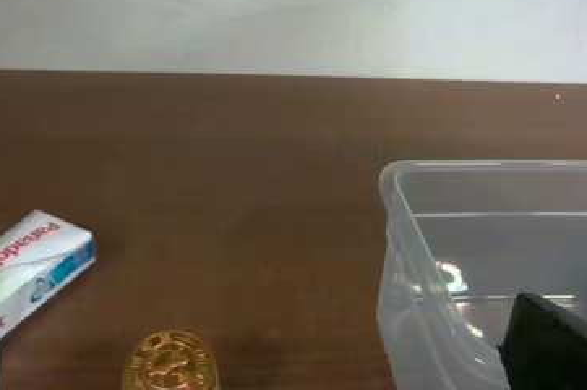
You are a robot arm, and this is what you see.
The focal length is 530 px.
To reach the small jar, does the toothpaste box at (15,274) need to go left or right, judging by the image?
=> right
Would the fingertips go beyond being level with the toothpaste box at (15,274) if the gripper moved 10 cm the way it points? Answer yes or no.
=> no
After the gripper moves 4 cm in its pointing direction, are the fingertips short of the point level with the small jar? Answer yes or no.
=> yes
As seen in the frame, should the small jar be carried up or down to reach the toothpaste box at (15,274)?
=> up
